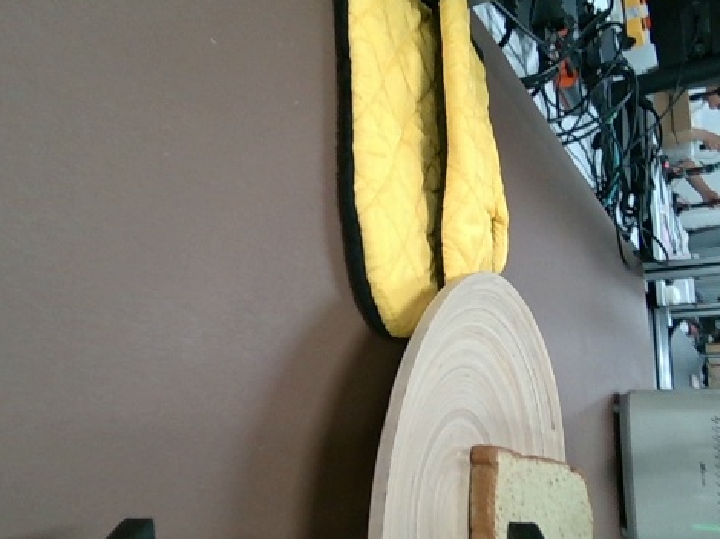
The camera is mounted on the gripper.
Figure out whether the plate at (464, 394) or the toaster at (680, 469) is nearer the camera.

Should be the plate.

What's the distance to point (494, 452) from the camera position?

Approximately 14.1 inches.

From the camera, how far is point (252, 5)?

About 10.7 inches from the camera.

